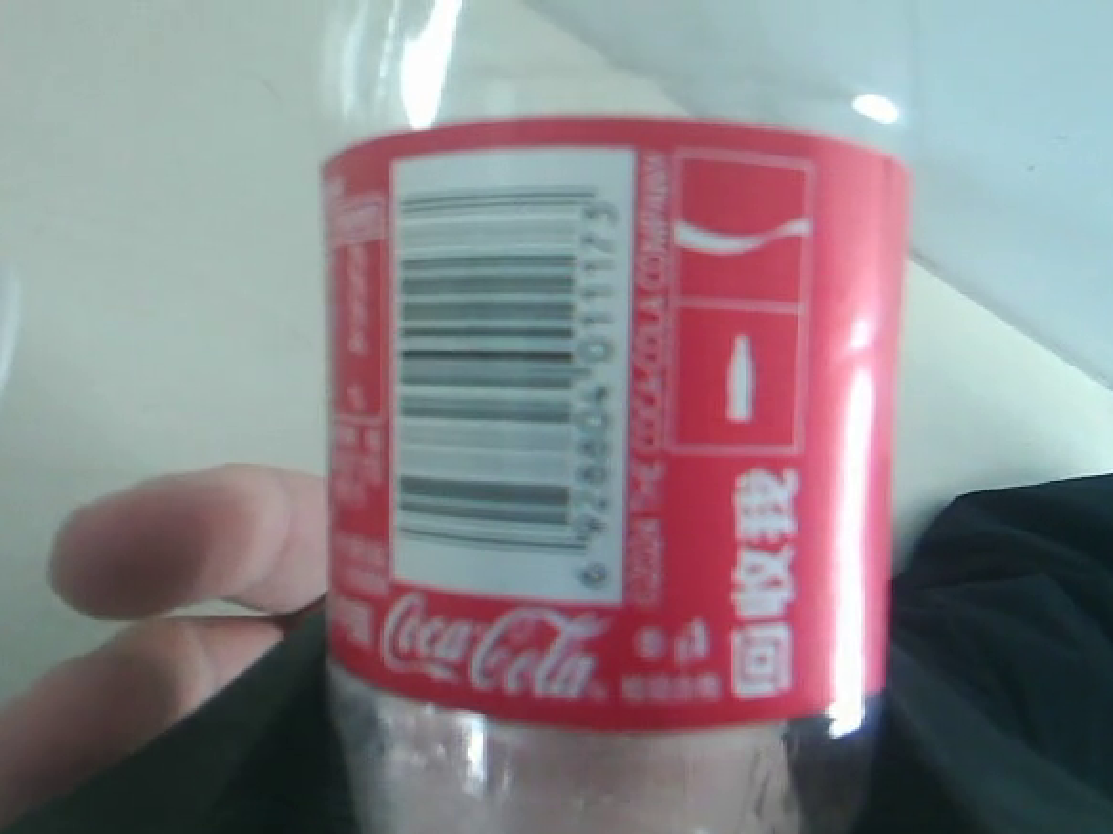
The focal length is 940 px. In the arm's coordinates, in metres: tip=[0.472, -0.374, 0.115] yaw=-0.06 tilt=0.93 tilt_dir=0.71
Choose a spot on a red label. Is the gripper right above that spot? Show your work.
Red label: pixel (611, 420)
Where the gripper would land: (186, 654)
Offset right in the picture ≈ -0.038 m (measured in the arm's xy plane; from this camera angle, the point appears right of the landing spot)
Offset up in the picture ≈ 0.019 m
Picture right, in the arm's axes = (cos(yaw), sin(yaw)) = (cos(-0.06), sin(-0.06)) = (0.998, -0.060)
Picture up, in the arm's axes = (-sin(yaw), cos(yaw)) = (0.060, 0.998)
Move = offset right × picture right + offset up × picture up = -0.038 × (0.998, -0.060) + 0.019 × (0.060, 0.998) = (-0.037, 0.021) m
Goal = tip + move = (0.472, -0.374) + (-0.037, 0.021) = (0.435, -0.353) m
Distance to move = √((-0.037)² + 0.021²) = 0.043 m
Lined up (within 0.02 m)? 0.043 ≥ 0.02, so no
